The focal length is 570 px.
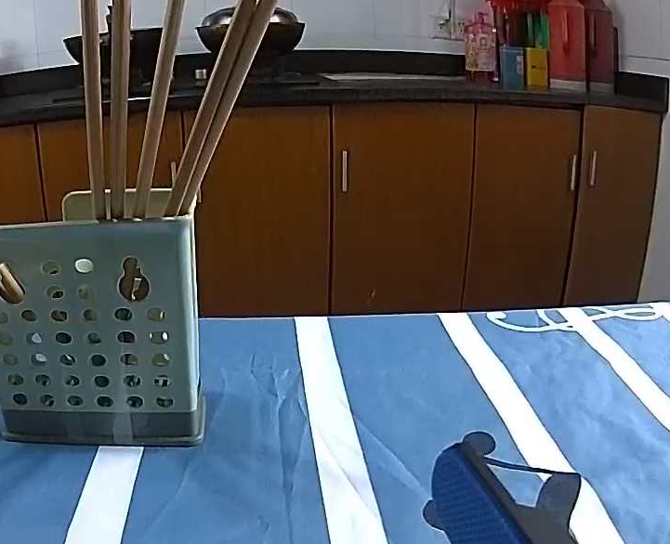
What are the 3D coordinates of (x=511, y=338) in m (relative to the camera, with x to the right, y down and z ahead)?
(0.154, 0.055, 0.478)

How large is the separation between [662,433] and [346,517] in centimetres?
24.1

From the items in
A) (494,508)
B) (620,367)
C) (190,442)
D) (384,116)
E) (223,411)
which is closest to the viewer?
(494,508)

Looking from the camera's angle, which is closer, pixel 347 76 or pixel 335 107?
pixel 335 107

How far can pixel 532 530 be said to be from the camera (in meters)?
0.083

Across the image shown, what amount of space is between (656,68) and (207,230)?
158.1cm

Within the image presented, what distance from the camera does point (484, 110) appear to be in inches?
59.59

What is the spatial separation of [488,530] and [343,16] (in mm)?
2010

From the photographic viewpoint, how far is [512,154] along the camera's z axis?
5.167ft

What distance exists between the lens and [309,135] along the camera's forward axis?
1.430 m

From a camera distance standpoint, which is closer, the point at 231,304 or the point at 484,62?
the point at 231,304

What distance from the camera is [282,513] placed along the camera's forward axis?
0.277 m

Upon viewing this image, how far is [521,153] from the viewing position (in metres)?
1.580

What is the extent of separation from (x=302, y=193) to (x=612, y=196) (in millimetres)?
1019

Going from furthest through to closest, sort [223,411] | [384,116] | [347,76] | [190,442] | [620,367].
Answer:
[347,76]
[384,116]
[620,367]
[223,411]
[190,442]

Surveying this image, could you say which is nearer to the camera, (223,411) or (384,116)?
(223,411)

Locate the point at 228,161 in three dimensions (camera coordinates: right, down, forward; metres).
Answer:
(-0.262, -0.277, 1.406)

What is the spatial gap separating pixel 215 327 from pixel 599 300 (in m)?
1.704

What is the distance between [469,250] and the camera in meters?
1.654

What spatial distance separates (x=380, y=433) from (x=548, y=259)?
1530mm

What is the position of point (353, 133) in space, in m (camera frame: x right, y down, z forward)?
(0.056, -0.355, 1.456)

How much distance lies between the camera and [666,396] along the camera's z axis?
15.50 inches

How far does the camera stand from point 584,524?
27.3 centimetres
